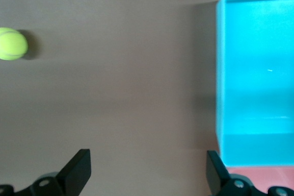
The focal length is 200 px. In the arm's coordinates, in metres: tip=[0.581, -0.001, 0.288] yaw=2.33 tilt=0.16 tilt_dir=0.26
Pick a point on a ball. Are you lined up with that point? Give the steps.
Ball: pixel (11, 44)
Spot straight below the gripper: (166, 77)
Offset right in the image ≈ -0.301 m
Offset up in the image ≈ 0.081 m
Image right, in the arm's axes = (cos(yaw), sin(yaw)) = (cos(2.33), sin(2.33)) = (-0.688, 0.725)
Image up, in the arm's axes = (-sin(yaw), cos(yaw)) = (-0.725, -0.688)
Move = offset right × image right + offset up × image up = -0.301 × (-0.688, 0.725) + 0.081 × (-0.725, -0.688) = (0.148, -0.274) m
Target = tip + move = (0.581, -0.001) + (0.148, -0.274) = (0.729, -0.275) m
Length of the move = √(0.148² + (-0.274)²) = 0.311 m
Lined up (within 0.02 m)? 0.311 ≥ 0.02, so no
